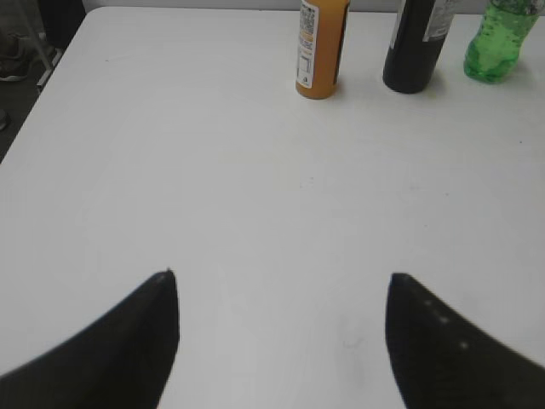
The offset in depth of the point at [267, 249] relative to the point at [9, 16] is -67.6 in.
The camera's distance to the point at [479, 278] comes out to 13.4 in.
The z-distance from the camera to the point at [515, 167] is 16.6 in.
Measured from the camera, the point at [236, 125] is 17.8 in away.
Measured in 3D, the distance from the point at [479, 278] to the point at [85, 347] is 13.1 in.
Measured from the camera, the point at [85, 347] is 3.1 in away.
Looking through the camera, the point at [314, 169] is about 16.3 in away.
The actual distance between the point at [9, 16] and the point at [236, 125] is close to 86.7 in.
